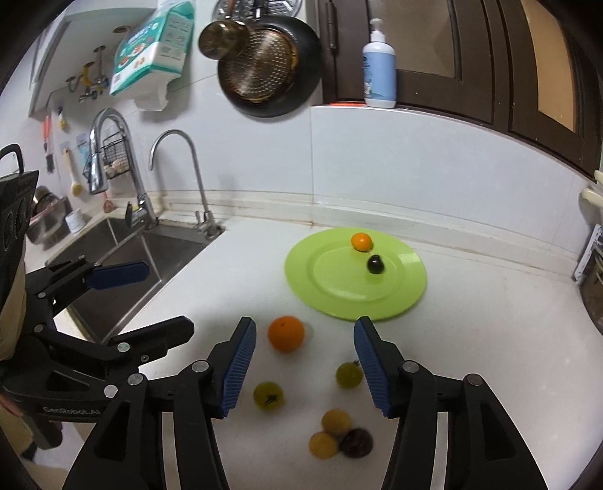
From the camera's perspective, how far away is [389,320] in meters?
0.28

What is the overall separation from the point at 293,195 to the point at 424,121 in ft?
1.01

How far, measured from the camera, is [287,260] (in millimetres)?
360

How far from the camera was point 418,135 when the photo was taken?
326 mm

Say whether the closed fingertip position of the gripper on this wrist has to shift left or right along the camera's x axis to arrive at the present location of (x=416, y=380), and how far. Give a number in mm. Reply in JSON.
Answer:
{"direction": "right", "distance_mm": 37}

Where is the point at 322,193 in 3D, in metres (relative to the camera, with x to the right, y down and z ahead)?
(0.035, -0.133, 0.462)

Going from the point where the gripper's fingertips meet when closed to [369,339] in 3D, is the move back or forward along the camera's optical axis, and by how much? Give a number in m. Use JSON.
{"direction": "back", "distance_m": 0.034}

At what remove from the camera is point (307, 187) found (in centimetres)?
46.5

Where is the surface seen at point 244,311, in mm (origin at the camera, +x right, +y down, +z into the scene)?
(-83, 71, 304)

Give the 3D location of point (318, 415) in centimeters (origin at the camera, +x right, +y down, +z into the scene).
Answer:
(1.3, 15.1, 18.9)

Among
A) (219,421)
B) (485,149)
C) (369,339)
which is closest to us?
(369,339)

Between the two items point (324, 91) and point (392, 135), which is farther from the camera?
point (324, 91)

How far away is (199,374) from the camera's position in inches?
2.68

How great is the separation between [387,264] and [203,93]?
1.755 ft

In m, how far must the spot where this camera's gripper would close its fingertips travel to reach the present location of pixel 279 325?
0.12

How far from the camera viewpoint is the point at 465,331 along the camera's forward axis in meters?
0.25

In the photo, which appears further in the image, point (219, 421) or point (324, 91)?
point (324, 91)

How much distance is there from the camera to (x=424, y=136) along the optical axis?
0.32m

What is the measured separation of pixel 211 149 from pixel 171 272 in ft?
0.99

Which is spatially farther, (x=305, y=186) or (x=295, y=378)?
(x=305, y=186)

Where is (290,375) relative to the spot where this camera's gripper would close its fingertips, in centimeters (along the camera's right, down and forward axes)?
(-1.7, 8.9, 9.8)

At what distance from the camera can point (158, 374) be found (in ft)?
0.71

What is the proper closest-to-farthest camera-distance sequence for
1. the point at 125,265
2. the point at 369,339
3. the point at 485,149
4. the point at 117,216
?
the point at 369,339
the point at 125,265
the point at 485,149
the point at 117,216

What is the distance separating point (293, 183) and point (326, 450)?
457 millimetres

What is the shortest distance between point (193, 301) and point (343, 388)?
24.6 centimetres

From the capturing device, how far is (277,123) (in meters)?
0.40

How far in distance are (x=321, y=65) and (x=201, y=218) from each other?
0.46m
